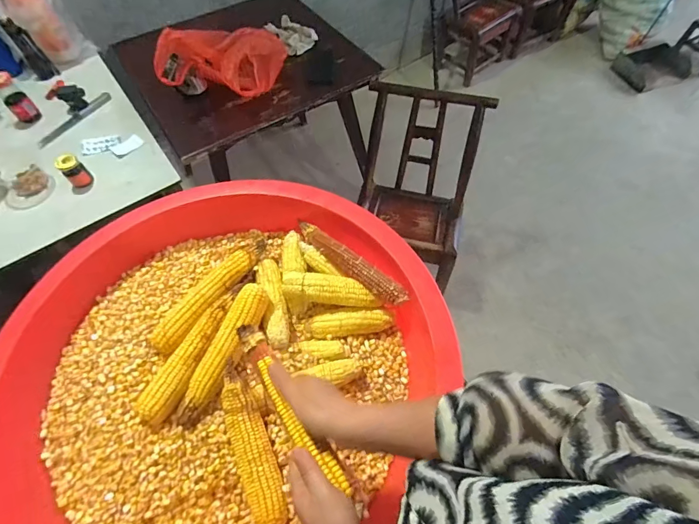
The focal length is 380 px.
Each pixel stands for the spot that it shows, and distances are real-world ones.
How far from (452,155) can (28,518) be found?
4.015 feet

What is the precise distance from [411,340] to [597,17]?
7.559 feet

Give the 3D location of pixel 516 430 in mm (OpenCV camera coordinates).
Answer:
(138, 139, 313)

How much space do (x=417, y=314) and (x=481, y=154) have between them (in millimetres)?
1924

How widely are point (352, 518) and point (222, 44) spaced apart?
3.768 ft

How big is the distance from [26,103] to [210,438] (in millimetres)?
1081

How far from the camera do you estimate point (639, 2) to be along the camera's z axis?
5.866 ft

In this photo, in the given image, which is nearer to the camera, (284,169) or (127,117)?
(127,117)

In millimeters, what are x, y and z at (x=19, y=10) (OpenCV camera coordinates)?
(-906, -691, 1042)

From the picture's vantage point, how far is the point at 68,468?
0.575 meters

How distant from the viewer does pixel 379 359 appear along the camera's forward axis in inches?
25.79

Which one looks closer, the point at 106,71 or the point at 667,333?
the point at 106,71

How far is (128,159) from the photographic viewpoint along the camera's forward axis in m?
0.988

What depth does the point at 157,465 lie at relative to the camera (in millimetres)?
568

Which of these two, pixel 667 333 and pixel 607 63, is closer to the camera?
pixel 667 333

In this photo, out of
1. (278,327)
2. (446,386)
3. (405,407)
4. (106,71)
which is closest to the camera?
(405,407)

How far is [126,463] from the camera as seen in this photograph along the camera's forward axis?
568 millimetres

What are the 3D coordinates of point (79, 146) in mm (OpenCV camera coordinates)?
(-714, -304, 1003)

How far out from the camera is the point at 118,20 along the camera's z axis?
1.292 meters

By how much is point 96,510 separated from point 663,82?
2.801 metres

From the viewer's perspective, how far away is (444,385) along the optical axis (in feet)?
1.789

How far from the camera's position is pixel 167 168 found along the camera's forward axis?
3.158ft

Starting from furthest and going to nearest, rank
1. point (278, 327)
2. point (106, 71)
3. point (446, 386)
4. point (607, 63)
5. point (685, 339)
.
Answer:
point (607, 63), point (685, 339), point (106, 71), point (278, 327), point (446, 386)
